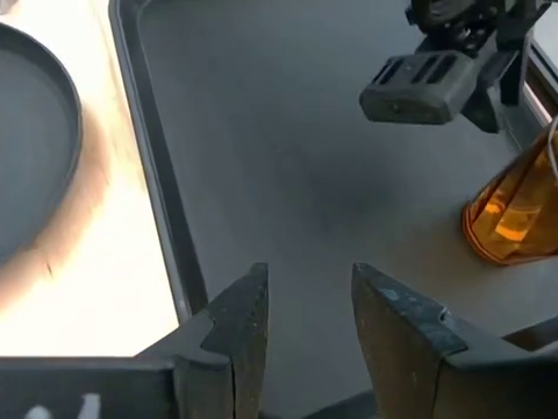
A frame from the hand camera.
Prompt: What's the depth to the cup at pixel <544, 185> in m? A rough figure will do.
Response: approx. 0.23 m

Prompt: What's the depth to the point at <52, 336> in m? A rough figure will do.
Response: approx. 0.26 m

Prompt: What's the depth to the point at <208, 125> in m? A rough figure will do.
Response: approx. 0.33 m

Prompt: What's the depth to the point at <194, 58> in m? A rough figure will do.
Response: approx. 0.36 m

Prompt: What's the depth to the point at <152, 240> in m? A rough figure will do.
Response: approx. 0.29 m

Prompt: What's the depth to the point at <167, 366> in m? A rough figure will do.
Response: approx. 0.03 m

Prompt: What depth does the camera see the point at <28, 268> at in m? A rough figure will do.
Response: approx. 0.28 m

